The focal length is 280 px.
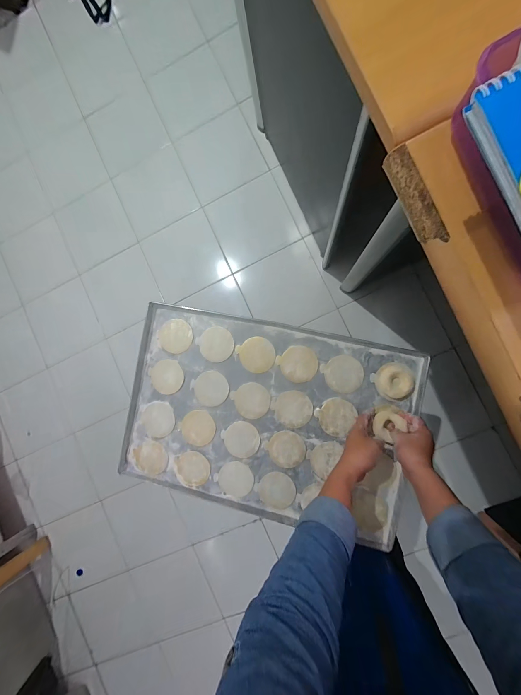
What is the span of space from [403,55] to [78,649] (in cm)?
193.1

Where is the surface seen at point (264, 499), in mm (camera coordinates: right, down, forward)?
(8, 329, 599)

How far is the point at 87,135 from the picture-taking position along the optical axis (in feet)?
4.02

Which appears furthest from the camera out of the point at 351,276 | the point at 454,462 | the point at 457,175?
the point at 454,462

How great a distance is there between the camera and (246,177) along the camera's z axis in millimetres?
1084

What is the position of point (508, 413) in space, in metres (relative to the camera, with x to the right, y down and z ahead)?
(0.274, 0.073, 0.306)

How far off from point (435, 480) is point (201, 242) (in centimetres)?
106.4

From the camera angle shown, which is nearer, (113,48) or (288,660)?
(288,660)

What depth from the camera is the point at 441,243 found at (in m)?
0.30

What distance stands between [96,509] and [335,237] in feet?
4.51

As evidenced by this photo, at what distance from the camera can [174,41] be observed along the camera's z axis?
1132 millimetres

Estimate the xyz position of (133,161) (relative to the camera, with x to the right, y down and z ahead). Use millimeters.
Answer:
(-527, -770, 1147)

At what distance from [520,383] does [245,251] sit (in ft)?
3.25

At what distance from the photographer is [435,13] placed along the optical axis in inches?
11.95

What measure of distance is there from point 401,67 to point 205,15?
134.1 cm

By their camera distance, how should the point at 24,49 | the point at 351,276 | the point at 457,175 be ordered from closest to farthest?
the point at 457,175 → the point at 351,276 → the point at 24,49

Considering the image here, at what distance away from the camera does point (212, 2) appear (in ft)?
3.58

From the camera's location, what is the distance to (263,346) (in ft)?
1.97

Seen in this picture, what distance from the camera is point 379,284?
3.010 ft

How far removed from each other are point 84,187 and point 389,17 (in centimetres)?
138.1

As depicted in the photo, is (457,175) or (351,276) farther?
(351,276)

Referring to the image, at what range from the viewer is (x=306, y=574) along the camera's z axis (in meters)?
0.32

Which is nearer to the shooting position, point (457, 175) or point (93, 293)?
point (457, 175)
